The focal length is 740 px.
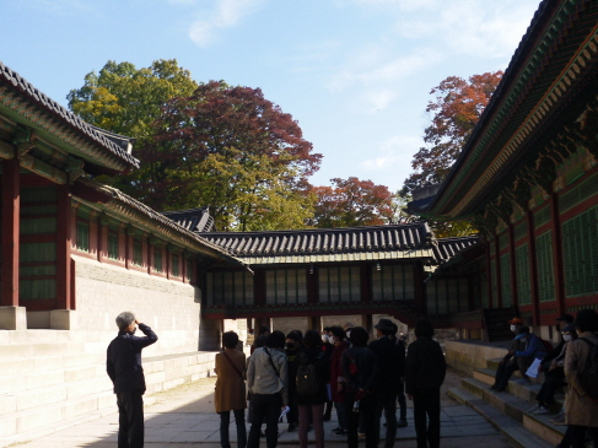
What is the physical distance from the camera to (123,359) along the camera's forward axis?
8.72 m

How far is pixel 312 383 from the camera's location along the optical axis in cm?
893

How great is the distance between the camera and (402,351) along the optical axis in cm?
1009

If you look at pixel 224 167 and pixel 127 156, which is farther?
pixel 224 167

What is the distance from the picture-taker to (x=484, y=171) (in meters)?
16.2

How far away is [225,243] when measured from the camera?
3580cm

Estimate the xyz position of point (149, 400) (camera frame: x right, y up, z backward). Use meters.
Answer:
(-3.54, -4.18, -17.43)

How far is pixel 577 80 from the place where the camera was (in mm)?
9503

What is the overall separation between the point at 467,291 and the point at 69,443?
2401 centimetres

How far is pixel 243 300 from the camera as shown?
33.7 m

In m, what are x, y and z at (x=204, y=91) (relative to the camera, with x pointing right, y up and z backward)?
(-5.96, 8.36, -46.47)

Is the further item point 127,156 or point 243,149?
point 243,149

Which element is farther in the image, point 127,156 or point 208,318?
point 208,318

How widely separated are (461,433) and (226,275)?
23655mm

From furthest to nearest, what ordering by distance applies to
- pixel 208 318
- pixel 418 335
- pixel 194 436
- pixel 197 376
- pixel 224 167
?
pixel 224 167
pixel 208 318
pixel 197 376
pixel 194 436
pixel 418 335

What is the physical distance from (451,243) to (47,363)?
23152 millimetres

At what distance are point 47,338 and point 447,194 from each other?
10.5m

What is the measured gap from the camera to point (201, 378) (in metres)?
24.3

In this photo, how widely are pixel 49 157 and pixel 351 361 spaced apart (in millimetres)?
10927

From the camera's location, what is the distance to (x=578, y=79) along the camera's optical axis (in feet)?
31.0

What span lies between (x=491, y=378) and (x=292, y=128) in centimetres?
3369

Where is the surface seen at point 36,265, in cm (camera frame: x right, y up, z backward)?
(-625, -99, -1757)

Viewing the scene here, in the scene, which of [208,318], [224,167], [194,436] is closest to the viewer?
[194,436]
